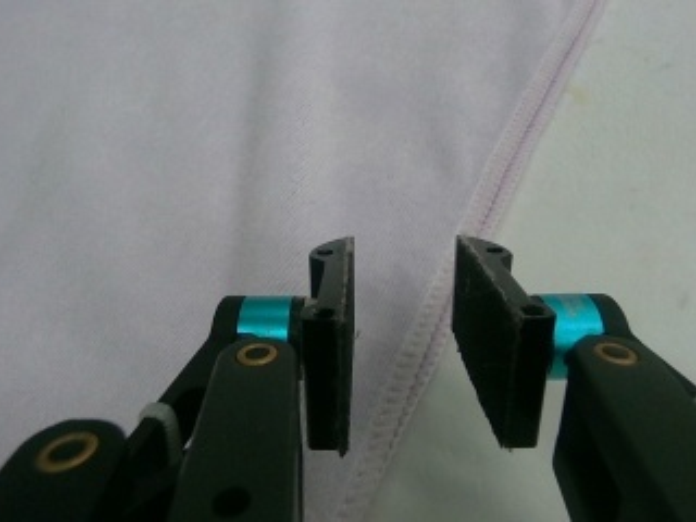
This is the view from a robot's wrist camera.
The estimated depth of the point at column 547, row 377 from the camera is 2.9 inches.
In camera coordinates, the stitched hem at column 505, row 183 has a depth of 6.0 inches.
As far as I can tell, the point at column 453, row 346 is 5.0 inches from the camera.
Measured from the camera, the farther of the point at column 655, row 235 and the point at column 383, row 135 is the point at column 383, row 135.
The distance from the point at column 653, row 394 to the stitched hem at column 505, row 183 is 4.1 inches.
Between the point at column 349, row 72 and the point at column 338, row 307, the nearer to the camera turns out to be the point at column 338, row 307.
The point at column 653, row 394 is at a depth of 2.3 inches.
